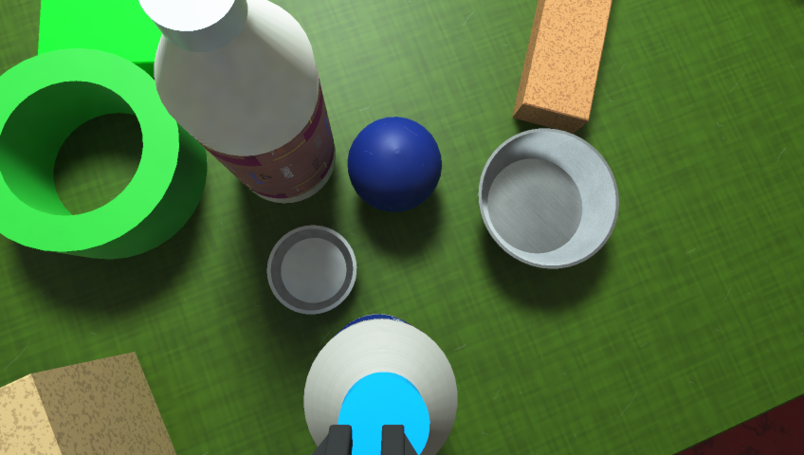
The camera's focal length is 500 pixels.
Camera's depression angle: 81 degrees
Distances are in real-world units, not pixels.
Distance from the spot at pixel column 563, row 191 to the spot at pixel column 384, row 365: 19.5 cm
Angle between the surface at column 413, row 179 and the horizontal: 38 degrees
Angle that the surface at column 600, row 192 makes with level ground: 70 degrees
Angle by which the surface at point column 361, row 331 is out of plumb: 32 degrees
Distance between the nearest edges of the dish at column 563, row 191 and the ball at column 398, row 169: 2.3 cm
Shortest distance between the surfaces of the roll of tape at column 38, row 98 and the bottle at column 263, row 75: 1.8 cm
